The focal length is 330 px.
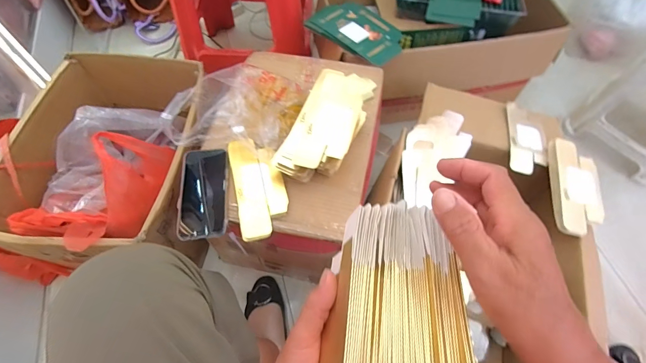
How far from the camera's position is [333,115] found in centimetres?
55.7

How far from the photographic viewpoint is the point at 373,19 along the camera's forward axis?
0.804 metres

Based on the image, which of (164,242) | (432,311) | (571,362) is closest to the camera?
(571,362)

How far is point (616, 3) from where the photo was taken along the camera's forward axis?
1157mm

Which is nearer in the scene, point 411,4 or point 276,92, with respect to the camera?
point 276,92

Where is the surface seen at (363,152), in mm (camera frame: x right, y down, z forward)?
(76, -55, 619)

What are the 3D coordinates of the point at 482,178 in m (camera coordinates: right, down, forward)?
(0.124, -0.003, 0.255)

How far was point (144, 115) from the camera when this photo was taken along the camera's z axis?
62.6 cm

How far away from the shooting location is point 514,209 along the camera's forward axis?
0.230 m

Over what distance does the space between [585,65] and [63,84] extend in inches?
62.26

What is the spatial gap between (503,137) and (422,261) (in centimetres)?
53.7

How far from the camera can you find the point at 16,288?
0.666 meters

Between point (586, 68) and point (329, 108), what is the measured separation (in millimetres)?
1136

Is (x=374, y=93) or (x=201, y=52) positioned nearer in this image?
(x=374, y=93)

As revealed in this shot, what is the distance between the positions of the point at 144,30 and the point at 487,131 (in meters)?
1.206

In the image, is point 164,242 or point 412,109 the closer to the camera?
point 164,242

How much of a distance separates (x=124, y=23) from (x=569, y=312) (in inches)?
57.84

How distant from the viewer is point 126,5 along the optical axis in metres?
1.150

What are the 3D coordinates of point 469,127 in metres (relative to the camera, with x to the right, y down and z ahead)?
(0.319, -0.118, 0.718)

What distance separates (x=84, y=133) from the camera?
0.600 meters

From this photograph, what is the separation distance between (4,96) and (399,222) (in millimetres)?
1083

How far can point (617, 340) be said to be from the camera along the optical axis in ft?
2.488

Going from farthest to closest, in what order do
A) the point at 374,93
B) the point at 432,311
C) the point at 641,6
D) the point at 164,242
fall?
the point at 641,6
the point at 374,93
the point at 164,242
the point at 432,311
